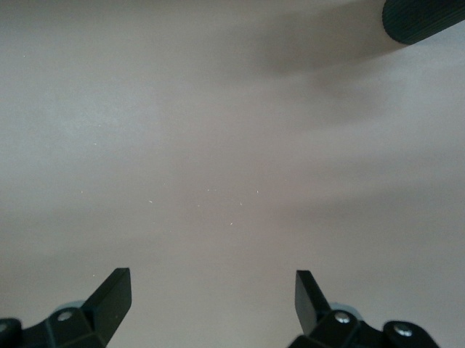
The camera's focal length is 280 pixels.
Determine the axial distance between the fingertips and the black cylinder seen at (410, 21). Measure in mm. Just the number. 253
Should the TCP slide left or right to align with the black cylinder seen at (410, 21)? right
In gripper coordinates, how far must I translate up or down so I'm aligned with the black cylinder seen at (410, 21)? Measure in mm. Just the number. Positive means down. -247
